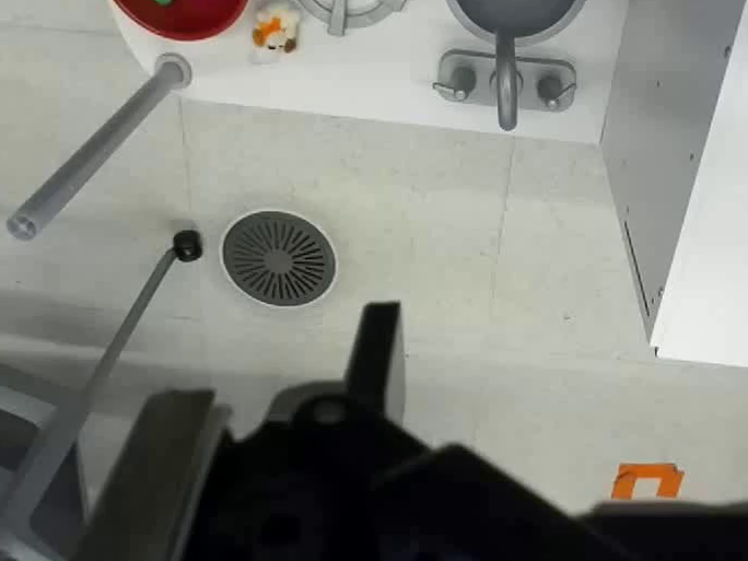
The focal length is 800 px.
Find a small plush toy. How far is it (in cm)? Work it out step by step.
Pixel: (278, 14)
Edge pixels: (273, 54), (280, 1)
Apparent size = √((280 - 273)² + (54 - 1)²) = 53 px
True size ≈ 5.8 cm
Distance from the camera = focal length × true size / apparent size = 800 × 5.8 / 53 = 87.5 cm
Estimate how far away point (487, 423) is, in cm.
176.5
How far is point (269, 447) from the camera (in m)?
0.11
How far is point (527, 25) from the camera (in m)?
0.87
